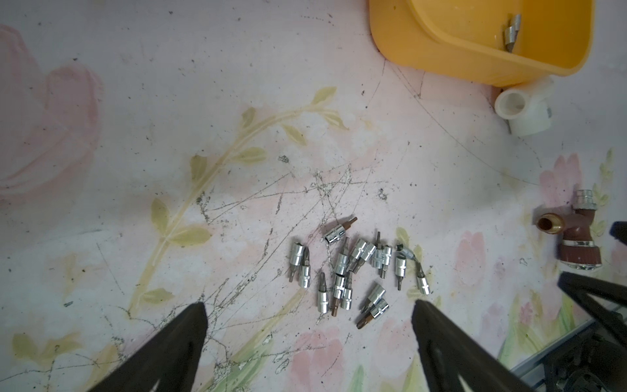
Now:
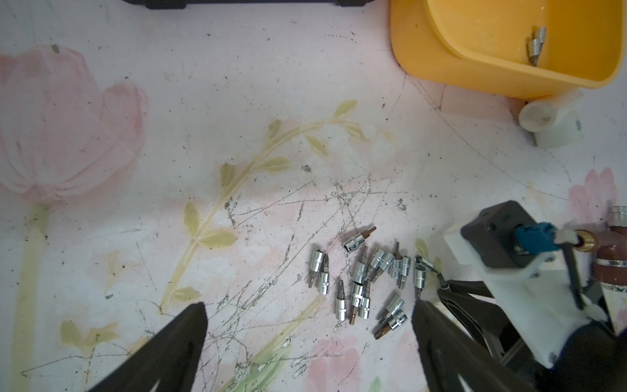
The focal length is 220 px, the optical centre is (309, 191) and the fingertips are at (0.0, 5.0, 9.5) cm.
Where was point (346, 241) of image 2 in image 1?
[327, 233]
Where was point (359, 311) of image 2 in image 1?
[341, 302]
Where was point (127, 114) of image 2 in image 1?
[79, 101]
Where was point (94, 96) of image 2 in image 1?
[36, 81]
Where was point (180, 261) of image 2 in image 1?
[148, 262]
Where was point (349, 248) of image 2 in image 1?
[330, 240]
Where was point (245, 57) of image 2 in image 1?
[214, 38]
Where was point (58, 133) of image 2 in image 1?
out of view
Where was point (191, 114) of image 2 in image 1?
[154, 101]
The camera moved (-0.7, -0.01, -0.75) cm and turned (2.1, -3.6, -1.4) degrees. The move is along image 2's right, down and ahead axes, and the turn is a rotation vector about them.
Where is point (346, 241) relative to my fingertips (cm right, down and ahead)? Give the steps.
Same point in image 1: (327, 233)
Lens distortion: small
Corrected for the turn = (327, 233) rotated by (-2.1, 3.6, 1.4) degrees = (340, 242)
Parallax in x = 340 - 346 = -6 px, too small to triangulate
Depth: about 21.3 cm
Right of the camera: about 3.6 cm
Down from the camera: about 4.6 cm
Offset = (right, down, depth) - fingertips = (3.6, 4.6, 21.3) - (0.0, 5.0, 9.5) = (3.6, -0.4, 11.8) cm
Would the fingertips close on that exact spot? no
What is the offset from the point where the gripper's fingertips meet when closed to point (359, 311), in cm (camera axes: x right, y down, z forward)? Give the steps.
Same point in image 1: (341, 302)
Lens distortion: small
Corrected for the turn = (341, 302) rotated by (-2.1, 3.6, 1.4) degrees = (353, 315)
Parallax in x = 353 - 359 = -6 px, too small to triangulate
Depth: about 21.6 cm
Right of the camera: about 4.9 cm
Down from the camera: about 11.1 cm
Offset = (right, down, depth) - fingertips = (4.9, 11.1, 21.6) - (0.0, 5.0, 9.5) = (4.9, 6.1, 12.1) cm
Would the fingertips close on that exact spot? no
